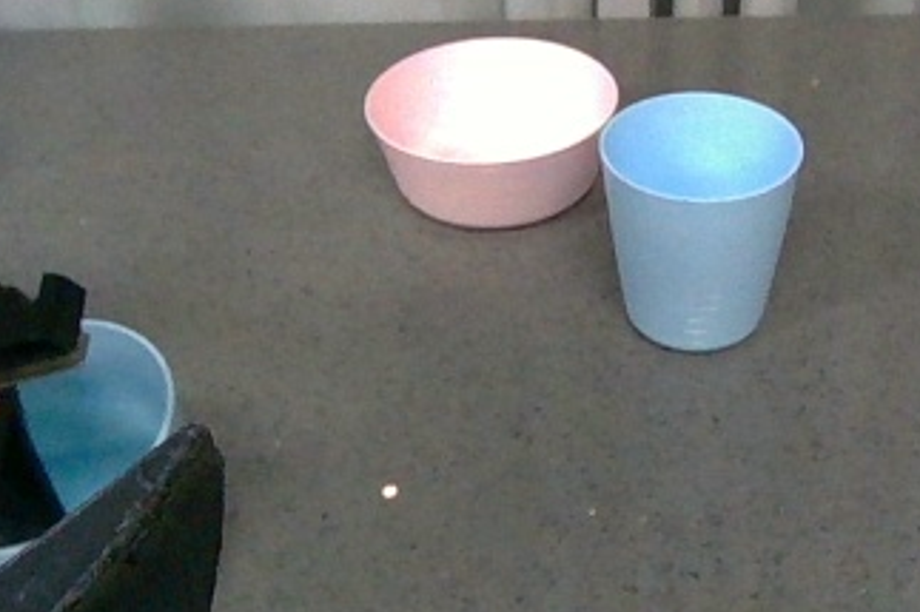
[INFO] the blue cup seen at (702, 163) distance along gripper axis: 34.0 centimeters
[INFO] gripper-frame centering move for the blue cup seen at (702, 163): right: 3.6 centimeters, then down: 15.4 centimeters
